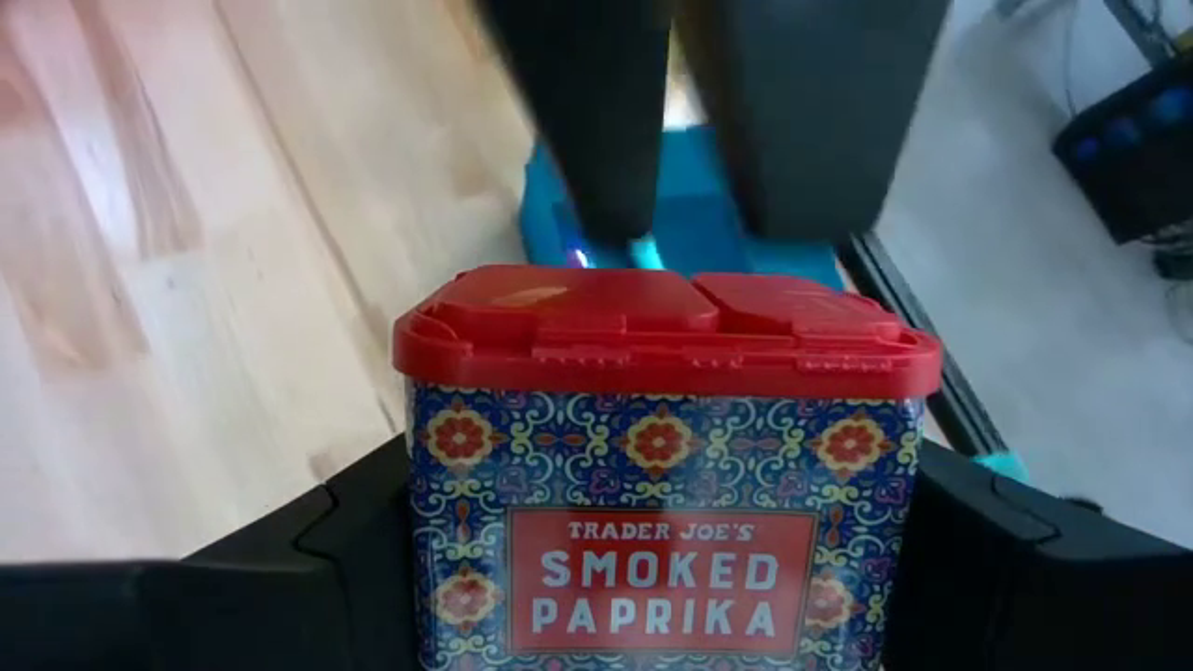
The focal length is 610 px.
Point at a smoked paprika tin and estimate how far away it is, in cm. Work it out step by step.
Location: (664, 494)
Edge pixels: (411, 467), (916, 467)
Size in pixels = 916 − 411 = 505 px
Physical size ≈ 5.8 cm
Depth = focal length × physical size / size in pixels = 610 × 5.8 / 505 = 7.0 cm
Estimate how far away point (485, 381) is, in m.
0.066
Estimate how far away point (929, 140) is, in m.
2.033
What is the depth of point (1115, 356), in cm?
197.9
